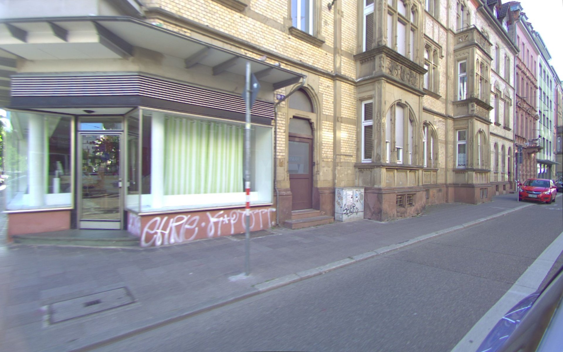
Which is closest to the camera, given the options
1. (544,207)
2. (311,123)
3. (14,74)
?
(14,74)

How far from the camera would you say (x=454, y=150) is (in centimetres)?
1626

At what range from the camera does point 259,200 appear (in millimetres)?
7572

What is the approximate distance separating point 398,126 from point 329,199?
156 inches

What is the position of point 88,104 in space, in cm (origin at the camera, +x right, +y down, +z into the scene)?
(-368, -127, 566)

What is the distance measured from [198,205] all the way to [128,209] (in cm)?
146

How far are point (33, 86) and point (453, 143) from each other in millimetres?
17895

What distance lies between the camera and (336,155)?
31.3ft

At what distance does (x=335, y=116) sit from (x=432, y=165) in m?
8.01

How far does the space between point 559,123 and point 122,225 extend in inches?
2373

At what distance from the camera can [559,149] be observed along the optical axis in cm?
4363

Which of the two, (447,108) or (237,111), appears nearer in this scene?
(237,111)

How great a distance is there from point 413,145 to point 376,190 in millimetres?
3232

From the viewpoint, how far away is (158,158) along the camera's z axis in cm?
610

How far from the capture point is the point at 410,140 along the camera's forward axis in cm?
1089

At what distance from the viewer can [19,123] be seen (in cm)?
754

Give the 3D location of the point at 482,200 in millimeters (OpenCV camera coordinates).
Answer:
(11153, 1464, 15884)

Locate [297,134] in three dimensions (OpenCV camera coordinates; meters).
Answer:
(0.61, -1.11, 8.78)

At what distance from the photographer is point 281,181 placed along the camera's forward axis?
8099 millimetres

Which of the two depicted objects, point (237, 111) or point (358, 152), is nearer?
point (237, 111)

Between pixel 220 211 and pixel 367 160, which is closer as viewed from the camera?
pixel 220 211

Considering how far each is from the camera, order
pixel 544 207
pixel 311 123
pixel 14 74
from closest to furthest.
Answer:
pixel 14 74 < pixel 311 123 < pixel 544 207

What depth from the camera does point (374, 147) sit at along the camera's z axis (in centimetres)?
972
